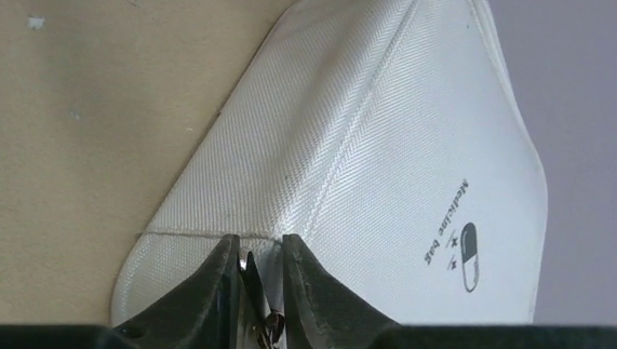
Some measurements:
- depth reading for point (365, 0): 23 cm.
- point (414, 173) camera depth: 22 cm.
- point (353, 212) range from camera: 18 cm.
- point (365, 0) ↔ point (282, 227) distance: 13 cm.
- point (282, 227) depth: 15 cm.
